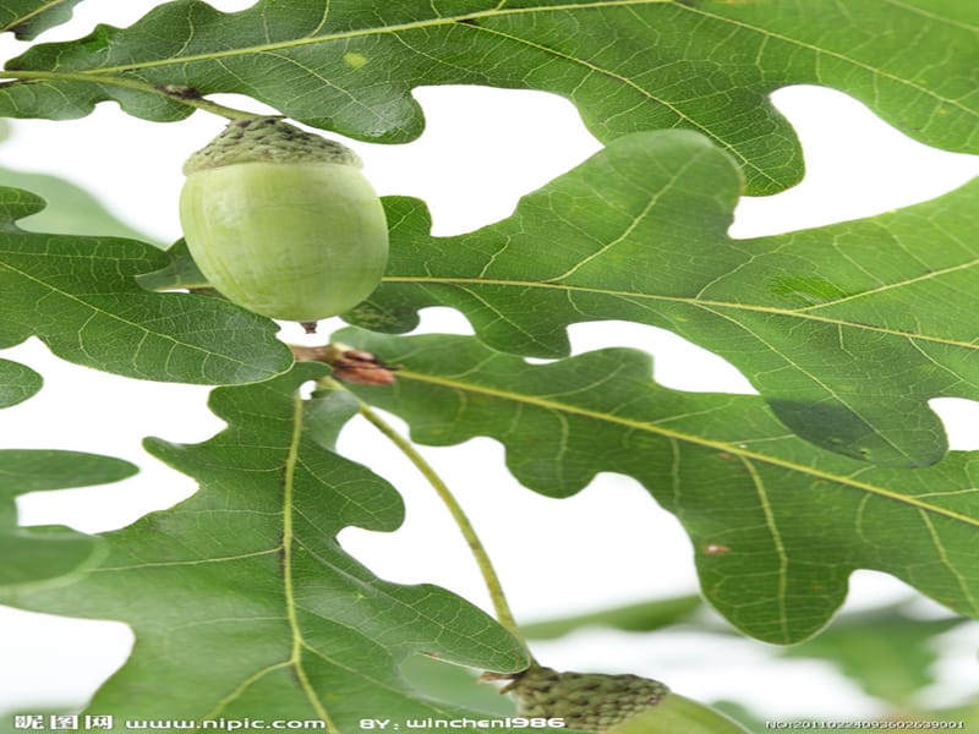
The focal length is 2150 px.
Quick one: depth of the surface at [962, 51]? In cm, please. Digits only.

16.5

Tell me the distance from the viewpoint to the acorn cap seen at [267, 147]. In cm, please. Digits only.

18.3

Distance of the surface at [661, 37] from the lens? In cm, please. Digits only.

17.5

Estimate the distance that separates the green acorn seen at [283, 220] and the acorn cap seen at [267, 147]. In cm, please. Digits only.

0.8

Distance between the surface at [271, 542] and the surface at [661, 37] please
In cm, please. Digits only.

5.7

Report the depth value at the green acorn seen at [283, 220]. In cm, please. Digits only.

18.0

